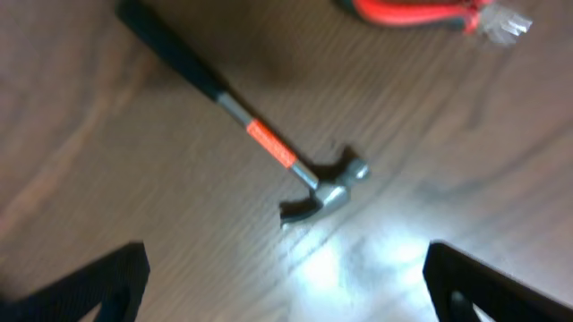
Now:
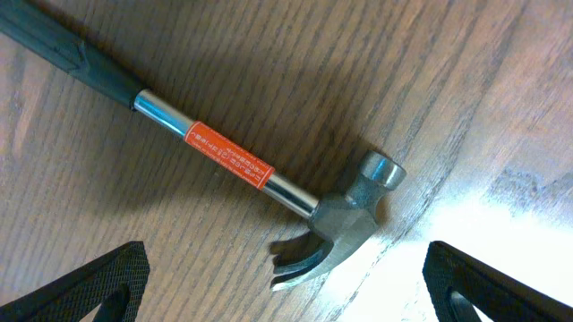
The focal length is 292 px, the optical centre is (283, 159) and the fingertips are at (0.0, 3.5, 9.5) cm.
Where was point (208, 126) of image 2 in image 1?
[261, 122]
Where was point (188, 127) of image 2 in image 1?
[249, 121]
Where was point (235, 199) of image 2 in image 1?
[267, 169]
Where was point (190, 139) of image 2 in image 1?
[250, 130]
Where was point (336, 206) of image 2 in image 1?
[328, 185]
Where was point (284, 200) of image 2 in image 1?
[299, 177]
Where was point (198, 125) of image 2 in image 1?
[255, 121]
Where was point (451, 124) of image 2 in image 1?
[401, 149]
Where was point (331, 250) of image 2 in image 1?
[319, 211]
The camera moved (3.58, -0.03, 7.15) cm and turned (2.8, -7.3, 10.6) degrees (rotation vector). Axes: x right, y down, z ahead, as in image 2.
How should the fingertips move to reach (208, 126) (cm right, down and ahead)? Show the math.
Match in image 1: (261, 122)
Lens distortion: small
With the camera's turn undone = (261, 122) rotated by (-2.8, 7.3, -10.6) degrees = (293, 138)
Parallax in x = 293 − 208 = 85 px
Pixels from centre = 293 − 283 = 10 px
Depth = (focal length × move right − pixels from centre × move ahead) ÷ parallax = (292 × 3.58 − 10 × 7.15) ÷ 85 = (1045.36 − 71.5) ÷ 85 = 973.86 ÷ 85 = 11.5 cm
Right of the camera = (x − centre x) × depth ÷ focal length = (208 − 283) × 11.5 ÷ 292 = -3.0 cm
Down from the camera = (y − centre y) × depth ÷ focal length = (126 − 159) × 11.5 ÷ 292 = -1.3 cm
Offset = (right, down, depth) − fingertips = (-3.0, -1.3, 11.5) − (0.0, 3.5, 9.5) = (-3.0, -4.8, 2.0) cm
Would closing now pinch that exact spot? no
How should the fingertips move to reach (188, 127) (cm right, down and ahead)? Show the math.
Match in image 1: (249, 121)
Lens distortion: small
With the camera's turn undone = (249, 121) rotated by (-2.8, 7.3, -10.6) degrees = (281, 139)
Parallax in x = 281 − 188 = 93 px
Pixels from centre = 281 − 283 = -2 px
Depth = (focal length × move right − pixels from centre × move ahead) ÷ parallax = (292 × 3.58 − (-2) × 7.15) ÷ 93 = (1045.36 − (-14.3)) ÷ 93 = 1059.66 ÷ 93 = 11.4 cm
Right of the camera = (x − centre x) × depth ÷ focal length = (188 − 283) × 11.4 ÷ 292 = -3.7 cm
Down from the camera = (y − centre y) × depth ÷ focal length = (127 − 159) × 11.4 ÷ 292 = -1.2 cm
Offset = (right, down, depth) − fingertips = (-3.7, -1.2, 11.4) − (0.0, 3.5, 9.5) = (-3.7, -4.7, 1.9) cm
Would closing now pinch that exact spot? no
